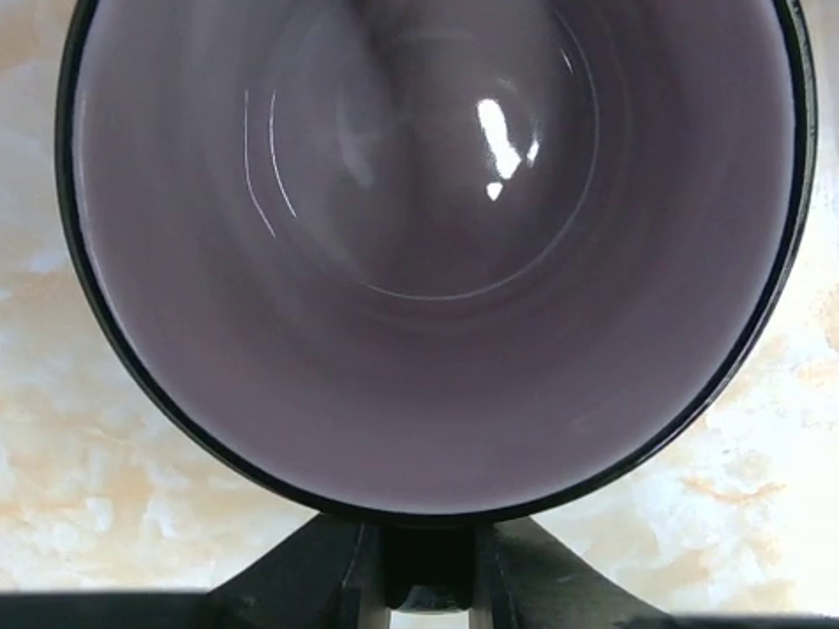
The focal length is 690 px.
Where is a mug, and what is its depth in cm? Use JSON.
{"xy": [434, 236], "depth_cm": 15.1}
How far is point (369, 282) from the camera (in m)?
0.151
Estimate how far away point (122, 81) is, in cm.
9.1
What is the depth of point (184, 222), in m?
0.109
